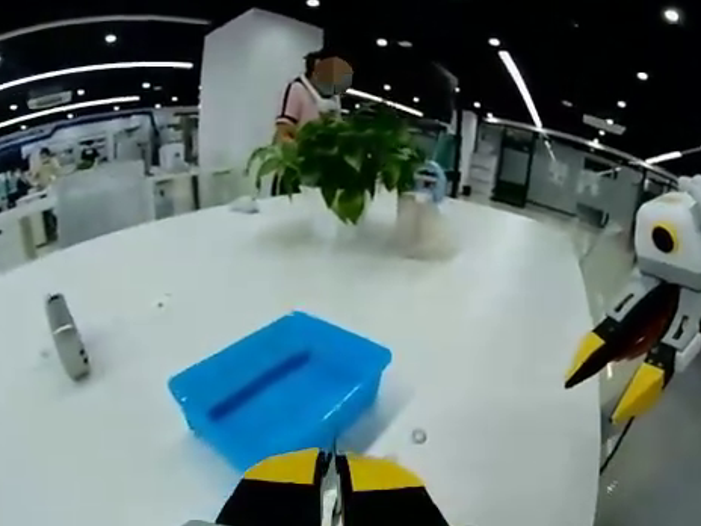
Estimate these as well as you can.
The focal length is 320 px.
What is the range offset of the spot at (574, 215) behind the spot at (494, 52)?
The spot at (574, 215) is farther by 1.83 m.

What distance is the spot at (292, 346) from the camera at?
Roughly 0.34 m.

Length of the straight line joining the spot at (156, 428) and the spot at (574, 215)?
Roughly 6.55 m in a straight line.

Out of the spot at (240, 59) and the spot at (561, 168), which one is the farther away?
The spot at (561, 168), by depth.

Tell me how far it is between the spot at (494, 52) and the spot at (292, 346).
They're about 4.36 m apart.

Camera-to-spot at (156, 428) range?
0.22 m.

